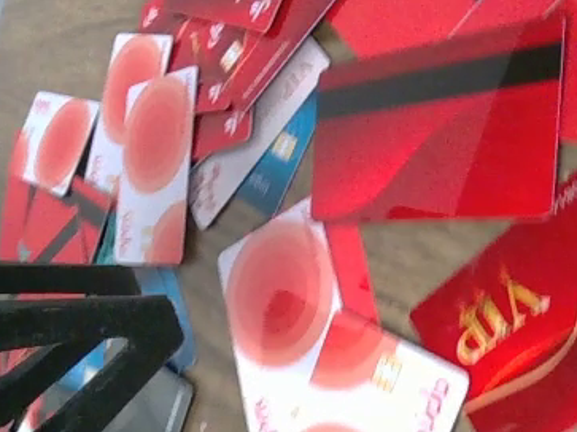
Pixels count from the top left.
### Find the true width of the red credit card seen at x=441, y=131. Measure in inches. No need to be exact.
About 2 inches

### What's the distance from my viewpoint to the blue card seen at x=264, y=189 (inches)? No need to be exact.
About 9 inches

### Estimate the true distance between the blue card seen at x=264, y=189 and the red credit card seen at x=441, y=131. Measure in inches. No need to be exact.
About 3 inches

